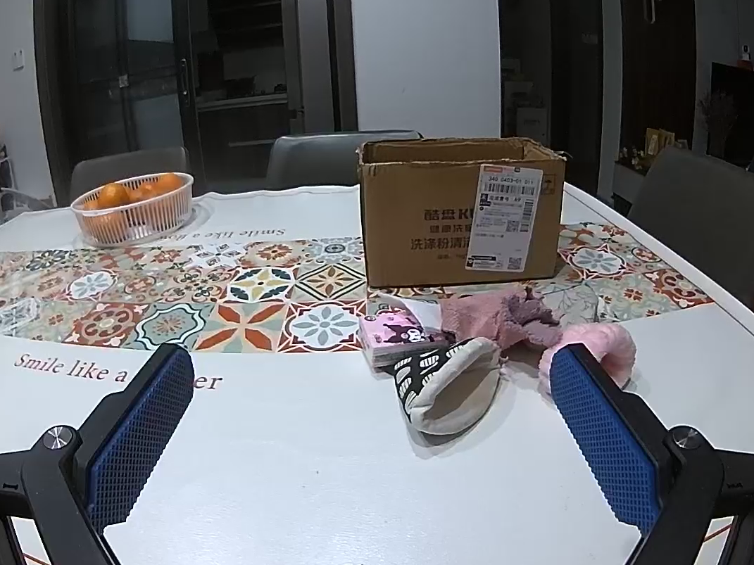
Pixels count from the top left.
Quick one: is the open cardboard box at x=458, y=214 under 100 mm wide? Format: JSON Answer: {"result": false}
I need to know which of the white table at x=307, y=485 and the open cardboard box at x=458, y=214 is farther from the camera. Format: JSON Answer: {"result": "open cardboard box"}
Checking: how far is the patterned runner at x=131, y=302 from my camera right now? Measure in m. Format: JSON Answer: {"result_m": 0.496}
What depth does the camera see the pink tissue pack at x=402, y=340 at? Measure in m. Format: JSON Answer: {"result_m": 0.364}
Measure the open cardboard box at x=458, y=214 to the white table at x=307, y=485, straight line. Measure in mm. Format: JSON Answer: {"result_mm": 320}
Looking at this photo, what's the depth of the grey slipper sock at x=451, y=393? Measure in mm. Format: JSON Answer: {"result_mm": 302}
